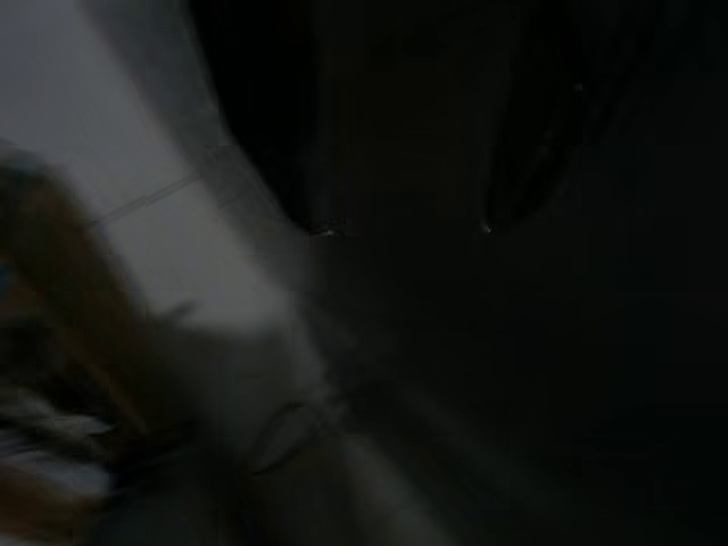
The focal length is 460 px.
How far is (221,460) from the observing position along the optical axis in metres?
0.919

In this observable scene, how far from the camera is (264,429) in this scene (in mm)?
915

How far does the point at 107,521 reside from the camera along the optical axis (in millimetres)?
844

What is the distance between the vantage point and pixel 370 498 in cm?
84.8

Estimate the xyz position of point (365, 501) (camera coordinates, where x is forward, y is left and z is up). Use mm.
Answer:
(851, -2, -432)

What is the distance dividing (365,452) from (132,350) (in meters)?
0.460

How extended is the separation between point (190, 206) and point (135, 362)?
0.980ft

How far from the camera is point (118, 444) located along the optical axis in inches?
32.84

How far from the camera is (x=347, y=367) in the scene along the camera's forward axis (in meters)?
0.796

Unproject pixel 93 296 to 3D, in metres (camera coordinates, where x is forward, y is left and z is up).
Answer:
(0.850, 0.501, -0.053)

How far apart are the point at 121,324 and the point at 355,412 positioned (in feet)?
1.508

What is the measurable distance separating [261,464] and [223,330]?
29.2 centimetres

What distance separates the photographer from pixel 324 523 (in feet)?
2.913

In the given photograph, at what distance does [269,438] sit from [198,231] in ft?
1.406

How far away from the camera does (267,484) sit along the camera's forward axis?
920 millimetres

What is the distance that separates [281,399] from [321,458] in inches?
5.37

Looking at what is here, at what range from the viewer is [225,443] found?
918mm

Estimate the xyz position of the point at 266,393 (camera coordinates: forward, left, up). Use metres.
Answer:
(0.899, 0.190, -0.244)
